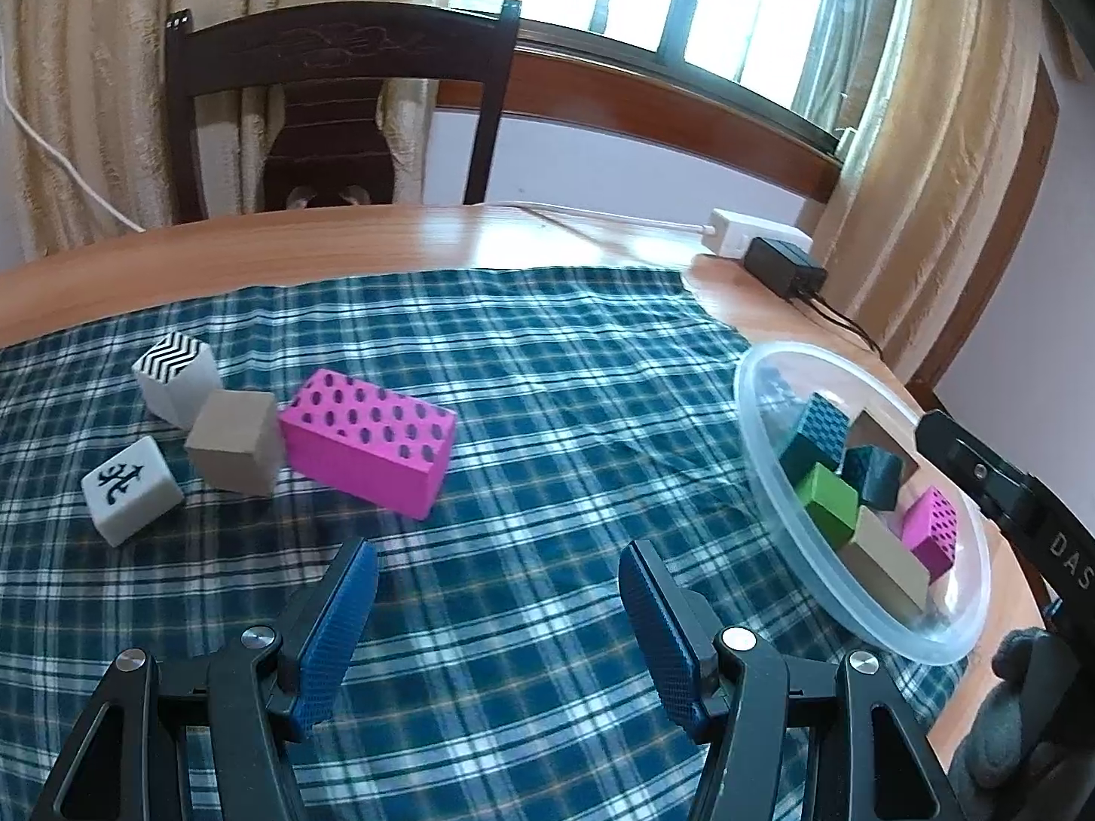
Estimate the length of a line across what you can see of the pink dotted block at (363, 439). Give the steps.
True size ≈ 4.2 cm
Edges: (344, 491), (383, 388)
Size in pixels = √((383 - 344)² + (491 - 388)²) = 110 px
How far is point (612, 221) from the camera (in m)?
0.43
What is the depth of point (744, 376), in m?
0.22
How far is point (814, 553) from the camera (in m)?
0.14
